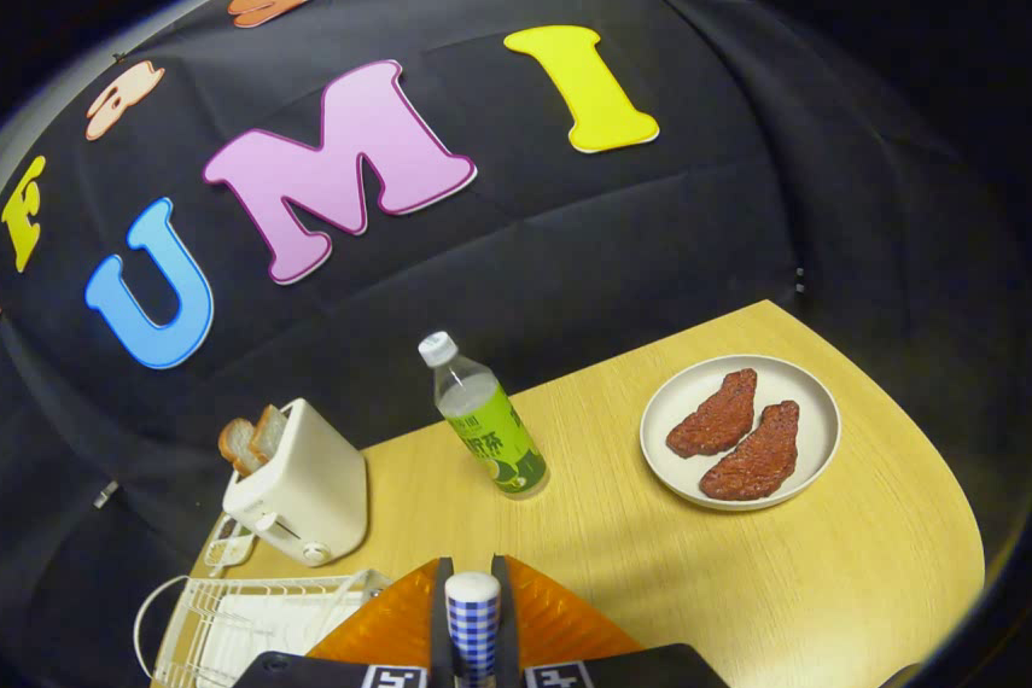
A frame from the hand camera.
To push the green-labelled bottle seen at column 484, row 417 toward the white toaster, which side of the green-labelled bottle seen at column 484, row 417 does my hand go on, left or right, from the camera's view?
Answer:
Right.
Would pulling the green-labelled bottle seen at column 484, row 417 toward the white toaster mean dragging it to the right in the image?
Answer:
No.
